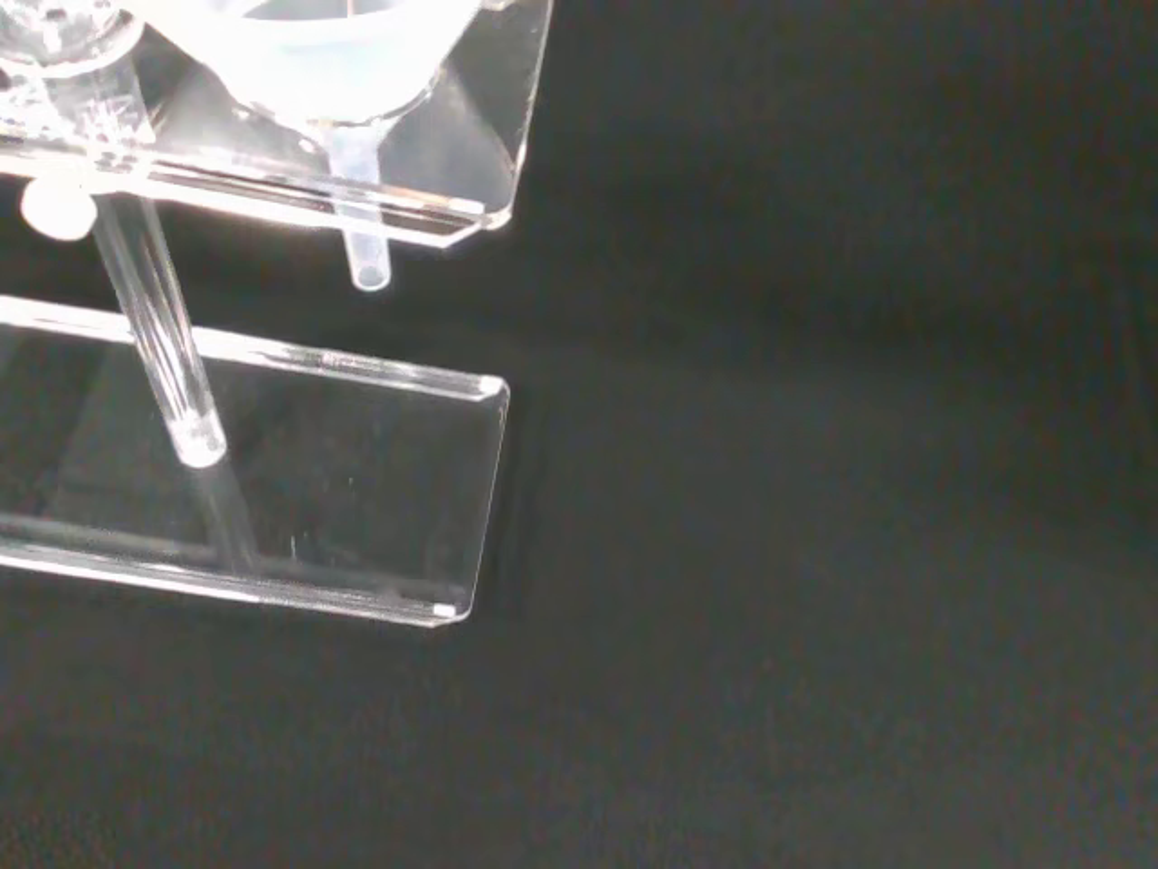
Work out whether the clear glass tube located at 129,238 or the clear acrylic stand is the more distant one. The clear acrylic stand.
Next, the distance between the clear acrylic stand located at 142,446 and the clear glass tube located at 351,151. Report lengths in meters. About 0.20 m.
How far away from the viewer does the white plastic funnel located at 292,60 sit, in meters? About 0.19 m.
